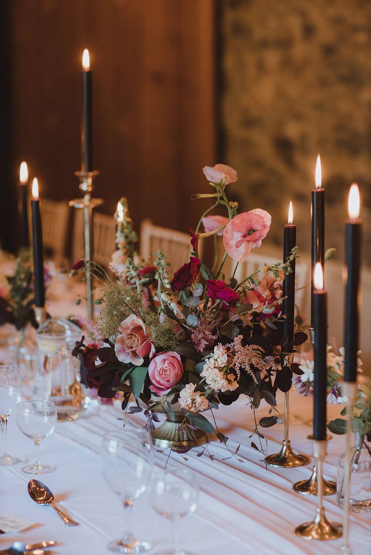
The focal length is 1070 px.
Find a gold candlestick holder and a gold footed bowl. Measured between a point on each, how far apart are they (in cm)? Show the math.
Gold candlestick holder: pixel (314, 475), depth ≈ 168.6 cm
Gold footed bowl: pixel (176, 434), depth ≈ 183.6 cm
Difference across the image ≈ 22.3 cm
Depth difference = 183.6 - 168.6 = 15.0 cm
Distance = √(difference across the image² + depth difference²) = √(22.3² + 15.0²) = 26.9 cm
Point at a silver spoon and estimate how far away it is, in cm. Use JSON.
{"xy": [47, 499], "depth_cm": 166.2}
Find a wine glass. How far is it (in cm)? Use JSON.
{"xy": [128, 478], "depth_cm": 149.0}
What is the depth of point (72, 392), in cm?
204.3
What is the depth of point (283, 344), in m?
1.737
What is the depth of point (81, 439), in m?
1.900
